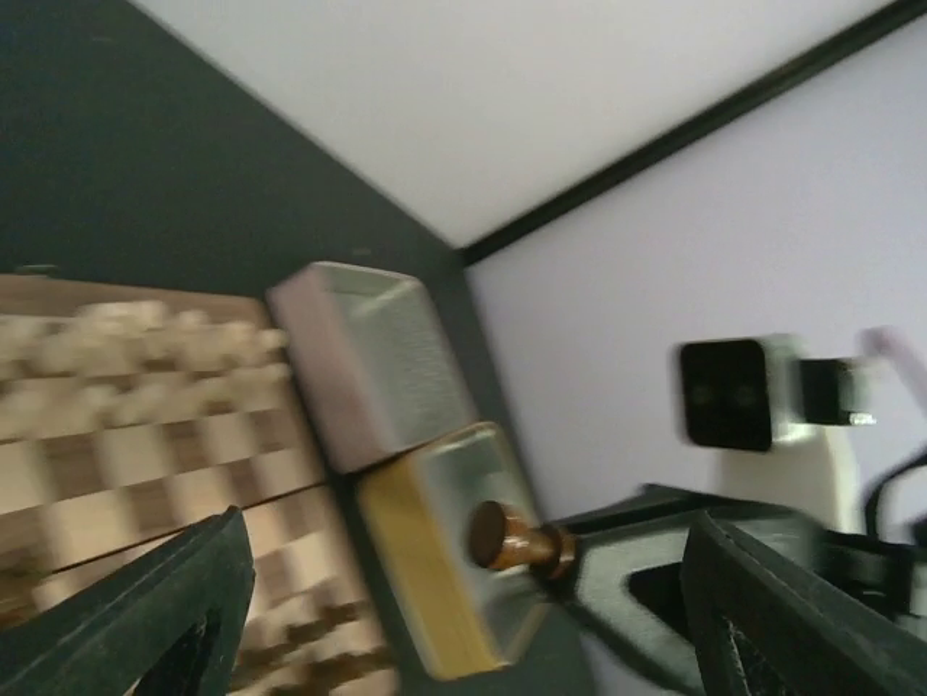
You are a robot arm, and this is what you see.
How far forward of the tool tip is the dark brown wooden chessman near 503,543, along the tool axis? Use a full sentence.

Looking down the gripper's axis, the fingertips are behind the dark brown wooden chessman near 503,543 by 27 mm.

